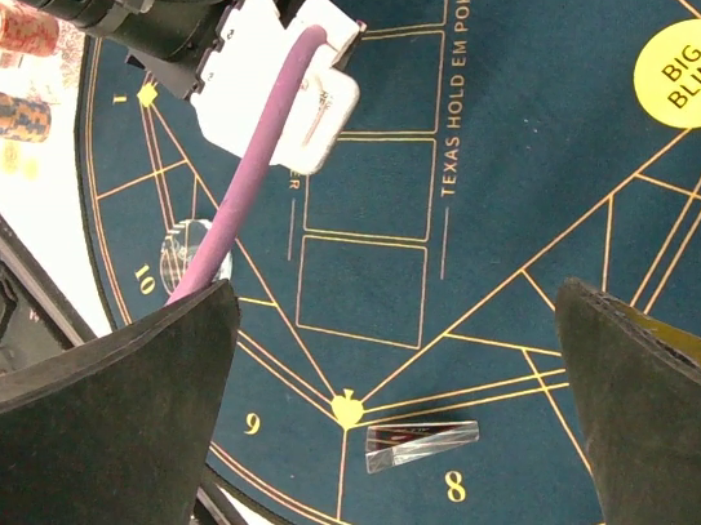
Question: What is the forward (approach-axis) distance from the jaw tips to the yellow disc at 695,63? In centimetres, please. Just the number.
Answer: 14.0

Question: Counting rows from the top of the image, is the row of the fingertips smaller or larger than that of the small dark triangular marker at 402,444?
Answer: smaller

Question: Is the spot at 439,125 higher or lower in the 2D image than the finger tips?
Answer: higher

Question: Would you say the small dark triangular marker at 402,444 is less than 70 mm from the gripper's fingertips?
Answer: no

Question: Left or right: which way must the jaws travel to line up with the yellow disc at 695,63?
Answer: right

